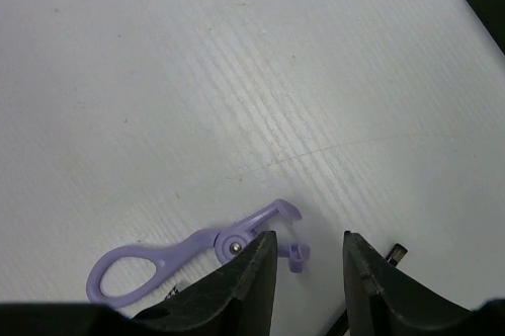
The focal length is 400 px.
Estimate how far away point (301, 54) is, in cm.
18.8
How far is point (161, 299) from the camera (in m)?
0.084
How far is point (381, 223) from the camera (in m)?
0.186
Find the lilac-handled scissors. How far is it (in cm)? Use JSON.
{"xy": [185, 247], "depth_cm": 18.0}
